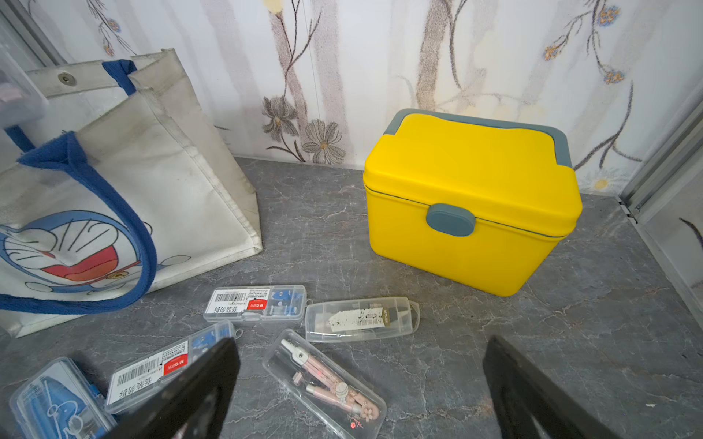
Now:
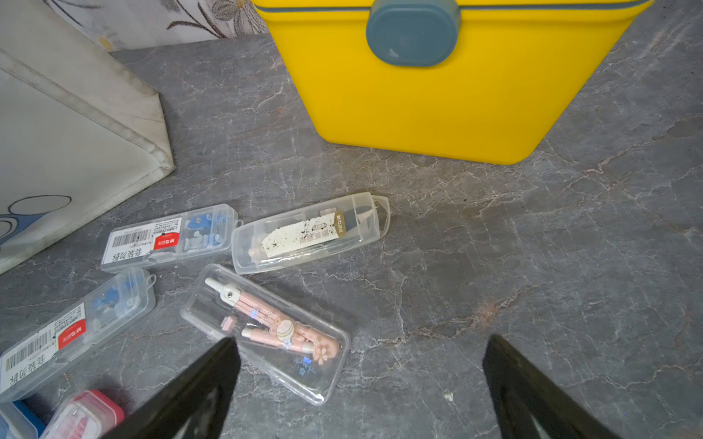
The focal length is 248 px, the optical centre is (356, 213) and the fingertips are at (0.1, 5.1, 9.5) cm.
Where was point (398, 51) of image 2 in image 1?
[441, 226]
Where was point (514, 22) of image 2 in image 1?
[502, 228]
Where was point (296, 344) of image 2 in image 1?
[348, 403]
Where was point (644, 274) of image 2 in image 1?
[596, 396]
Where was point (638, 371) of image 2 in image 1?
out of view
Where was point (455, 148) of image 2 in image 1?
[466, 279]
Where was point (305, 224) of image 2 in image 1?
[361, 312]
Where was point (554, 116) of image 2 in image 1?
[527, 275]
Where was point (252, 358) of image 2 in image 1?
[314, 409]
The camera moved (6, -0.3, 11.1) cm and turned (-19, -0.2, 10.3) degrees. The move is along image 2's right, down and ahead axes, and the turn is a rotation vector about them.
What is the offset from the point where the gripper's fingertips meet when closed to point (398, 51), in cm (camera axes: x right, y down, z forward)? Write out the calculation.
Match in image 1: (441, 226)
Lens distortion: small, but non-square pixels can throw off triangulation
Estimated depth ≈ 13.7 cm
Right of the camera ≈ 2.3 cm
Down from the camera ≈ -8.4 cm
Offset = (right, down, depth) - fingertips = (2.3, -8.4, 13.7) - (0.1, 5.1, 9.5) = (2.2, -13.5, 4.2) cm
If I closed now, would that point be between the fingertips? no
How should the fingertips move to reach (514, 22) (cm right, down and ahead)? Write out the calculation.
Match in image 1: (502, 228)
Lens distortion: small, but non-square pixels can throw off triangulation
Estimated depth ≈ 12.0 cm
Right of the camera ≈ 7.7 cm
Down from the camera ≈ -8.7 cm
Offset = (right, down, depth) - fingertips = (7.7, -8.7, 12.0) - (0.1, 5.1, 9.5) = (7.6, -13.8, 2.5) cm
If I closed now, would that point be between the fingertips? no
